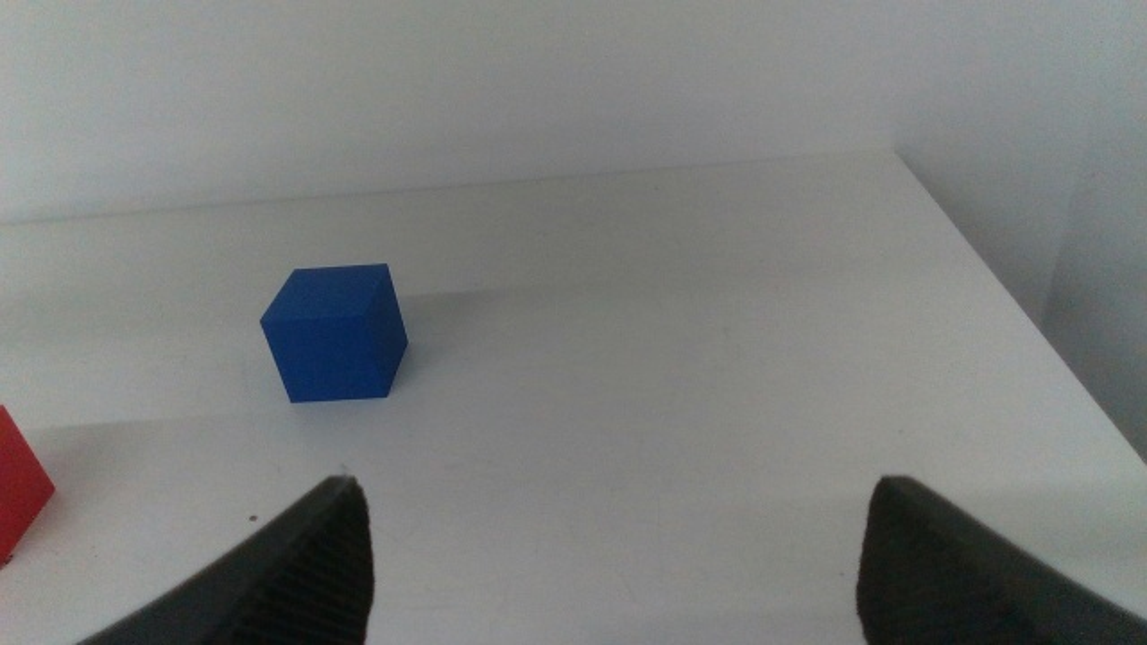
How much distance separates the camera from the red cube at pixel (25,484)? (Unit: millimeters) Approximately 358 millimeters
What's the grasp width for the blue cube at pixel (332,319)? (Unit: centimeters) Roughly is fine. Approximately 7 centimeters
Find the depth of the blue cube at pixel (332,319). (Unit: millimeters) Approximately 389 millimeters
